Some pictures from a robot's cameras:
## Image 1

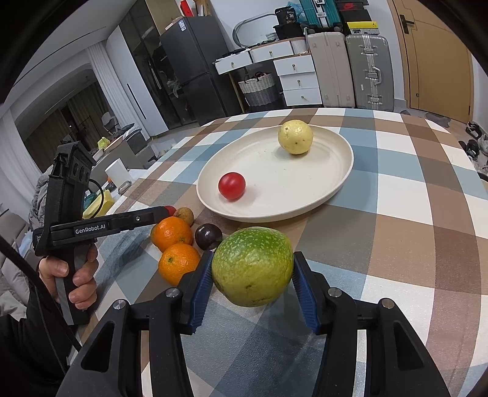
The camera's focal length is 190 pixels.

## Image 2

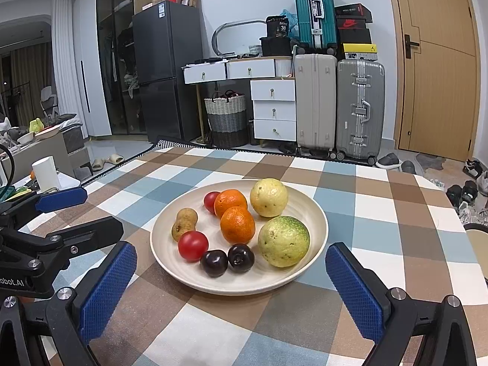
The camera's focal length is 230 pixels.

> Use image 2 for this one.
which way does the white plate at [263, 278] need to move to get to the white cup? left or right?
left
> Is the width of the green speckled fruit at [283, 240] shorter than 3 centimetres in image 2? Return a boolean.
false
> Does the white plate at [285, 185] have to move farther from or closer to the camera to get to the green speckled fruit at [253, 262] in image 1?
closer
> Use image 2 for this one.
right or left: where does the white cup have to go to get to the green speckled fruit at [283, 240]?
right
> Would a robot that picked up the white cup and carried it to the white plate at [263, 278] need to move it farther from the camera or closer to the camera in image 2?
closer
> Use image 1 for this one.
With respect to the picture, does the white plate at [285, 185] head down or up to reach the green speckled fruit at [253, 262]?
down
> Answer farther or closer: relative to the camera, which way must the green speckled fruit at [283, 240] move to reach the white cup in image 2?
farther
